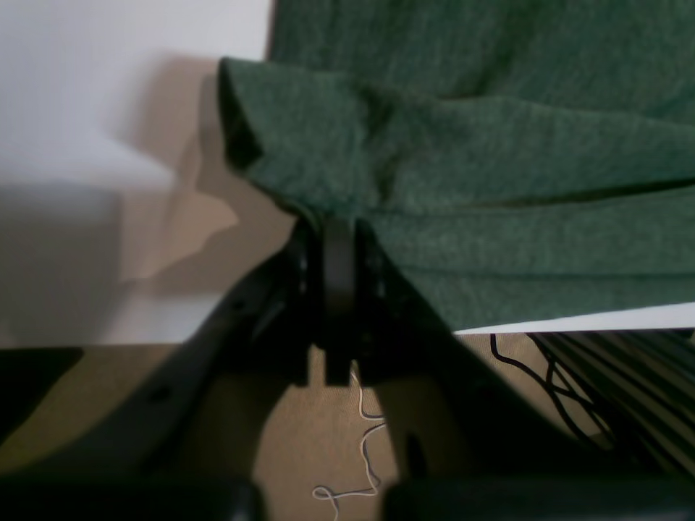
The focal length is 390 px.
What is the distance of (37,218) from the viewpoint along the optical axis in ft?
0.37

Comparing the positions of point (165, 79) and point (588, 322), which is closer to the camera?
point (165, 79)

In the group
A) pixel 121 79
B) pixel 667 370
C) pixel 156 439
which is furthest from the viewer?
pixel 667 370

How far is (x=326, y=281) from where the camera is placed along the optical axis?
0.10 meters

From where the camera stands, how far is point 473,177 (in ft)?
0.42

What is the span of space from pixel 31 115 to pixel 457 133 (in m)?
0.12

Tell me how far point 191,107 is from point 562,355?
0.39 meters

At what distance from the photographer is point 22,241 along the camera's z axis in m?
0.12

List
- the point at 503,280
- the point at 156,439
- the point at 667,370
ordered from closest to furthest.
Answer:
the point at 156,439, the point at 503,280, the point at 667,370

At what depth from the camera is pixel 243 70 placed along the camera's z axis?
106mm

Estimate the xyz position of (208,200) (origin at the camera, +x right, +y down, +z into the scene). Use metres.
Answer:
(-0.044, -0.019, 0.121)

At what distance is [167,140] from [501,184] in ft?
0.34

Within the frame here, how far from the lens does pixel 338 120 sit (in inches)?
4.41

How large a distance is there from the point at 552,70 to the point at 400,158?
0.05 metres

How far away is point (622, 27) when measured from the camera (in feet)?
0.42

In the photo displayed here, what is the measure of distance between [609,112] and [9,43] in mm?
175

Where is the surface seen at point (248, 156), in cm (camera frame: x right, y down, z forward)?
(-2.8, -2.9, 10.9)

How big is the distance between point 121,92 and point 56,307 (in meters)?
0.07

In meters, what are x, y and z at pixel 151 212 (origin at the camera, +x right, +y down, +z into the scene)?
(-0.061, -0.015, 0.119)

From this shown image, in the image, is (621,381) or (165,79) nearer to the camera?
(165,79)

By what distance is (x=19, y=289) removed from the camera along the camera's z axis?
12.0cm

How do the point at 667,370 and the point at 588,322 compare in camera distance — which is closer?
the point at 588,322

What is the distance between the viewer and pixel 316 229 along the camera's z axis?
10.9cm
